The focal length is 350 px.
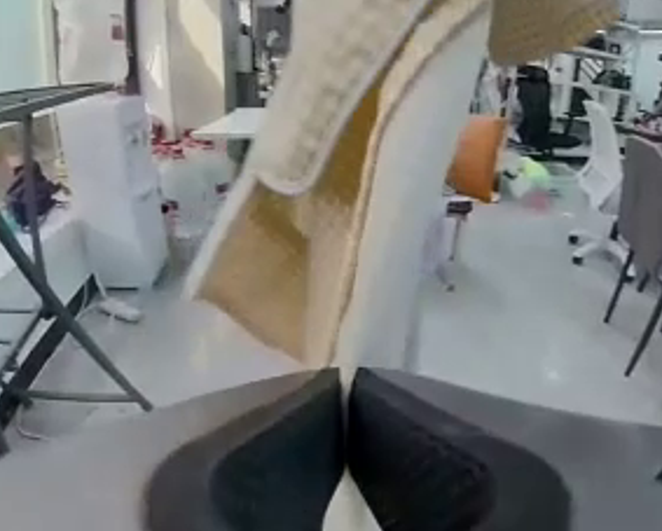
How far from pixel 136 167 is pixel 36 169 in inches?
21.27

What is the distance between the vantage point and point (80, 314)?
1.337 metres

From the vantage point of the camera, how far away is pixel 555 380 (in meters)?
1.121

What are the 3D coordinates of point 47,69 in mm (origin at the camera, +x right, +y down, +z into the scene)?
(-1475, -940, 1351)

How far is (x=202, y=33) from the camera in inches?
83.75

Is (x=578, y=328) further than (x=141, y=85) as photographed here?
No

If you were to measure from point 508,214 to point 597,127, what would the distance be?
37.41 inches

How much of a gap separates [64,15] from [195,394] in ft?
4.699

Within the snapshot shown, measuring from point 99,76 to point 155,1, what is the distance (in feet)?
4.944

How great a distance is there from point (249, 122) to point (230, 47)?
5.984 feet

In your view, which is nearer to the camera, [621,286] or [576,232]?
[621,286]

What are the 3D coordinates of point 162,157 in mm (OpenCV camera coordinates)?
(-936, -569, 1782)

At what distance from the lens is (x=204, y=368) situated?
3.862 ft

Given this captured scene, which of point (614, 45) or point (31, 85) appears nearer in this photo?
point (31, 85)

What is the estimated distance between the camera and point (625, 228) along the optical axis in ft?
3.510

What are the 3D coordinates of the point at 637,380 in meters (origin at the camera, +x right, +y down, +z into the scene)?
(1.114, 0.472, 1.062)

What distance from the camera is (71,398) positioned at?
90.6 cm

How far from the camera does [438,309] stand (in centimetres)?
147.9

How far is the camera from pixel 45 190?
4.340ft

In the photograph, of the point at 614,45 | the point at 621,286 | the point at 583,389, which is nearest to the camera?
the point at 583,389

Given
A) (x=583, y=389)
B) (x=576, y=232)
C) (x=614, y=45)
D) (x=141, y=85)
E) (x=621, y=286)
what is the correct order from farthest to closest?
(x=614, y=45) → (x=141, y=85) → (x=576, y=232) → (x=621, y=286) → (x=583, y=389)

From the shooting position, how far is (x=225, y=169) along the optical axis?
208.4 centimetres

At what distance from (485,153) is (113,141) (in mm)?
1480
